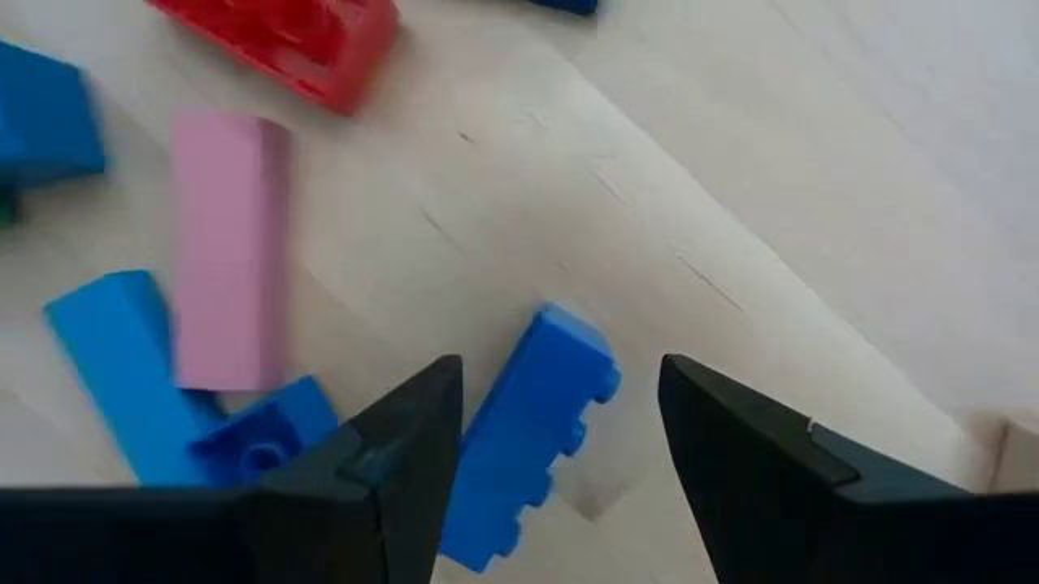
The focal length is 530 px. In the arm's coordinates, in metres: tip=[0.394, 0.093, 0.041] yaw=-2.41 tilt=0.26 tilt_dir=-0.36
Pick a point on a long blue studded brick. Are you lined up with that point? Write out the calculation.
Long blue studded brick: pixel (560, 373)
Going straight down, the gripper lands at: (569, 355)
Gap right in the picture: about -0.002 m
Gap up in the picture: about -0.005 m
Picture right, in the arm's axes = (cos(yaw), sin(yaw)) = (cos(-2.41), sin(-2.41)) = (-0.744, -0.668)
Picture up, in the arm's axes = (-sin(yaw), cos(yaw)) = (0.668, -0.744)
Move = gap right * picture right + gap up * picture up = -0.002 * (-0.744, -0.668) + (-0.005) * (0.668, -0.744) = (-0.002, 0.005) m
Goal = tip + move = (0.394, 0.093) + (-0.002, 0.005) = (0.392, 0.098) m
Length of the move = sqrt((-0.002)^2 + 0.005^2) = 0.005 m
Lined up (within 0.02 m)? 0.005 < 0.02, so yes
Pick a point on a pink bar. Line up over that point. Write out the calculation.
Pink bar: pixel (229, 145)
Going straight down, the gripper lands at: (569, 355)
Gap right in the picture: about -0.090 m
Gap up in the picture: about 0.053 m
Picture right, in the arm's axes = (cos(yaw), sin(yaw)) = (cos(-2.41), sin(-2.41)) = (-0.744, -0.668)
Picture up, in the arm's axes = (-sin(yaw), cos(yaw)) = (0.668, -0.744)
Move = gap right * picture right + gap up * picture up = -0.090 * (-0.744, -0.668) + 0.053 * (0.668, -0.744) = (0.102, 0.021) m
Goal = tip + move = (0.394, 0.093) + (0.102, 0.021) = (0.496, 0.114) m
Length of the move = sqrt(0.102^2 + 0.021^2) = 0.104 m
Lined up already (within 0.02 m)? 0.104 >= 0.02, so no
